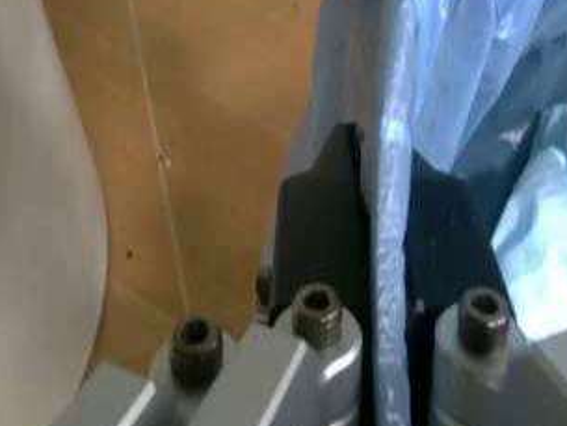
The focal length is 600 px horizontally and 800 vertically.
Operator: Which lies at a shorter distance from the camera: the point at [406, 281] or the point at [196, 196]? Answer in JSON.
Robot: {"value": "point at [406, 281]"}
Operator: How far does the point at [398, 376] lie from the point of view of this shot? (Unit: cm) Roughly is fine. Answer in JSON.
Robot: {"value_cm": 10}
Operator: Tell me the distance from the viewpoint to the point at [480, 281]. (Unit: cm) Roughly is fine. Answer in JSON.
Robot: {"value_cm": 10}
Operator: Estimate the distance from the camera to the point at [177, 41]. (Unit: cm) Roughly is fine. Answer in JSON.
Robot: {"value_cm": 60}
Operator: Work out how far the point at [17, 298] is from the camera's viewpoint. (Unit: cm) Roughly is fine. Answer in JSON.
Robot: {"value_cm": 37}
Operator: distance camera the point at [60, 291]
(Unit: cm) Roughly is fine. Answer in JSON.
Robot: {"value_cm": 42}
